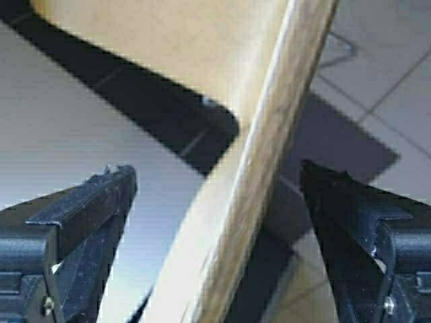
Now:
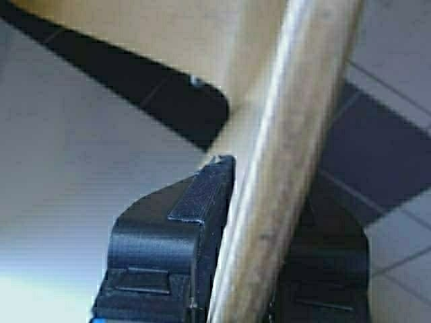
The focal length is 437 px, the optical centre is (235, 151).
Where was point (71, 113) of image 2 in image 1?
[99, 144]
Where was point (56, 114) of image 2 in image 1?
[85, 144]
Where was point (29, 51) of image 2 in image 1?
[64, 85]
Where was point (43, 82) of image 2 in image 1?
[75, 114]
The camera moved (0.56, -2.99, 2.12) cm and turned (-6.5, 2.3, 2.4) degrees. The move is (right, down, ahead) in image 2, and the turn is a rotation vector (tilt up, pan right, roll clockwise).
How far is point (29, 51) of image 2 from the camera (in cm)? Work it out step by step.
In image 1: (64, 85)
Lens distortion: small
Corrected for the turn = (64, 85) rotated by (6.5, -2.3, -2.4) degrees = (35, 40)
Shift in y = 40 - 51 = -11 px
Pixels from centre = 40 - 151 = -111 px
Depth = (focal length * move down - pixels from centre * move ahead) / shift = (437 * (-2.99) - (-111) * 2.12) / (-11) = (-1306.63 - (-235.32)) / (-11) = -1071.31 / (-11) = 97.4 cm
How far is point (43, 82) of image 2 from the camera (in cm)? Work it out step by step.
In image 1: (75, 114)
Lens distortion: small
Corrected for the turn = (75, 114) rotated by (6.5, -2.3, -2.4) degrees = (50, 70)
Shift in y = 70 - 82 = -12 px
Pixels from centre = 70 - 151 = -81 px
Depth = (focal length * move down - pixels from centre * move ahead) / shift = (437 * (-2.99) - (-81) * 2.12) / (-12) = (-1306.63 - (-171.72)) / (-12) = -1134.91 / (-12) = 94.6 cm
